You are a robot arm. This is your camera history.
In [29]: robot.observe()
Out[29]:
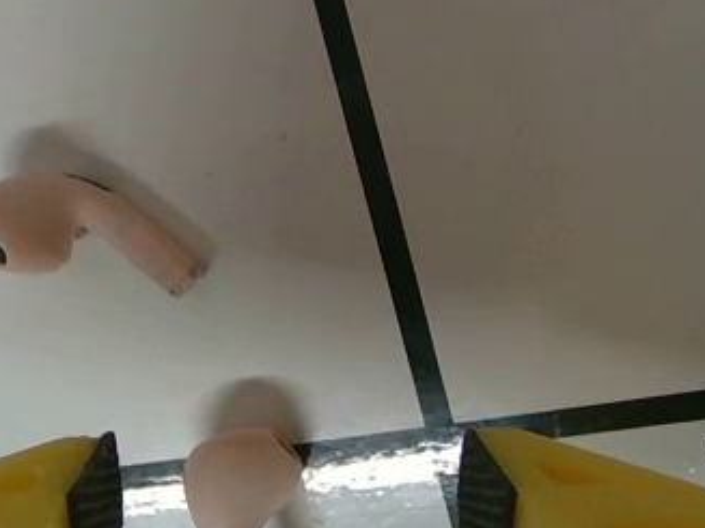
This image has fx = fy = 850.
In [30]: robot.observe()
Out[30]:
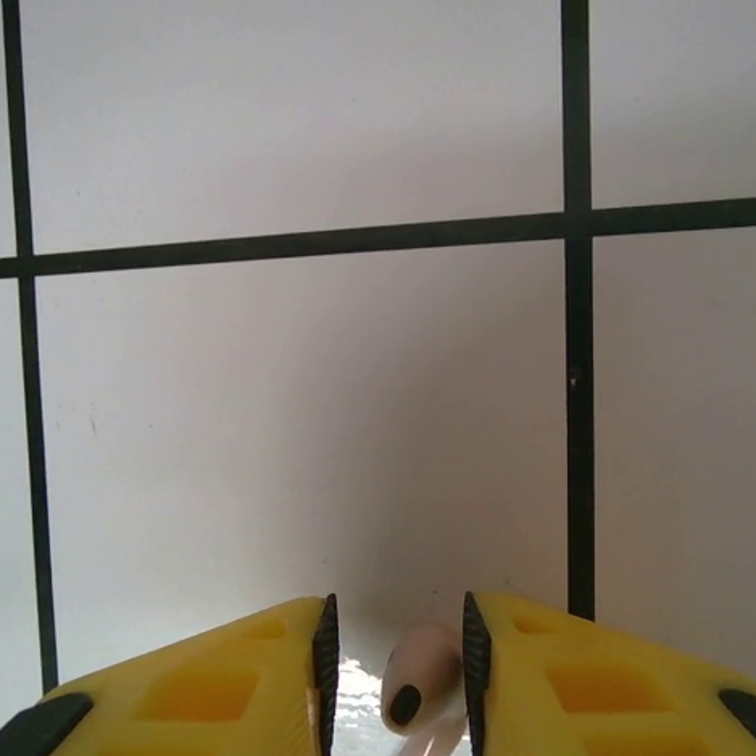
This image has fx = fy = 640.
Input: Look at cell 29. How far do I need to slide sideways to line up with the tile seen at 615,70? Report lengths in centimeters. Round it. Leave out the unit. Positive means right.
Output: +4
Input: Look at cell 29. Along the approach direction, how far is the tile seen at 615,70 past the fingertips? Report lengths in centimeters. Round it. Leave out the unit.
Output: 3
